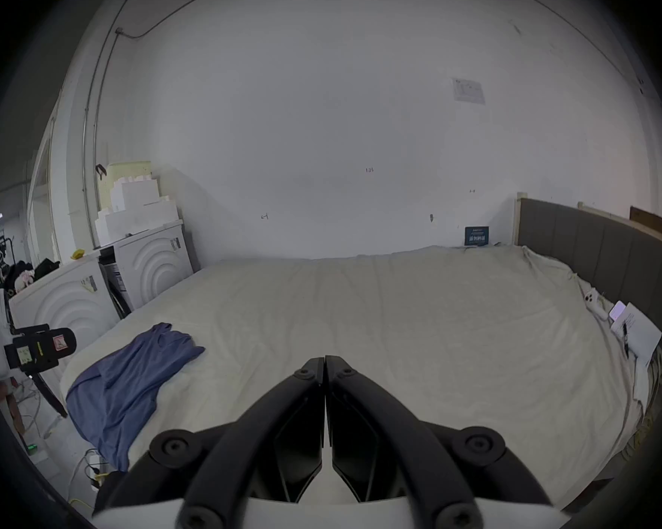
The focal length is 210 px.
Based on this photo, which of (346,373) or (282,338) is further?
(282,338)

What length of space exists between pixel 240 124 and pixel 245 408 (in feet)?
4.608

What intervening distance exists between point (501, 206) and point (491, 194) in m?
0.107

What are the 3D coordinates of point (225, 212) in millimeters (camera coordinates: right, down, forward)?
(-689, -344, 1264)

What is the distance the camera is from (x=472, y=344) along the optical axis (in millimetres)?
419

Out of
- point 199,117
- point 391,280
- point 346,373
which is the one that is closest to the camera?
point 346,373

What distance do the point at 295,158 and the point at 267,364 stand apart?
1.061 m

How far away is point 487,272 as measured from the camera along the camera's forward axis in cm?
73.2

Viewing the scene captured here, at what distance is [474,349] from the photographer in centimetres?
40.5

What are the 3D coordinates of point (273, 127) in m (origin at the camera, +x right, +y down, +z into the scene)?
(-0.334, -0.799, 1.050)

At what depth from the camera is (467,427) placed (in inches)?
9.57

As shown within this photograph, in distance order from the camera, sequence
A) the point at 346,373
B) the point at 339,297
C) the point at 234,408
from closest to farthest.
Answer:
the point at 346,373, the point at 234,408, the point at 339,297

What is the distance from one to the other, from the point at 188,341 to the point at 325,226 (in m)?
0.924

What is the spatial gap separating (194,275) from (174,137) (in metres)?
1.061

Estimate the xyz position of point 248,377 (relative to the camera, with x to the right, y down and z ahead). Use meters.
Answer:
(-0.184, 0.254, 0.412)

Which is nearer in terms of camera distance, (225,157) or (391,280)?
(391,280)

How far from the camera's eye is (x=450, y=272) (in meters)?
0.802

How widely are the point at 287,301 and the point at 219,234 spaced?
91.6cm

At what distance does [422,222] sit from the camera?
1141 mm

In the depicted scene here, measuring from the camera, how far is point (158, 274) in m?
0.991

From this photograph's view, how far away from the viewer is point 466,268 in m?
0.807

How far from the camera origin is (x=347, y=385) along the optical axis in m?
0.076
